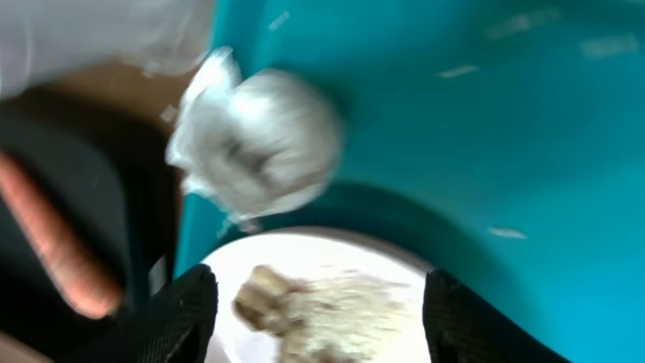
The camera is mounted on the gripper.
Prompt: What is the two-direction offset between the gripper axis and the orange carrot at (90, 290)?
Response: 14.6 cm left, 11.5 cm down.

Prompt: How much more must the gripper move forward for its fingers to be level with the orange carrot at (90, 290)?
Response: 10.8 cm.

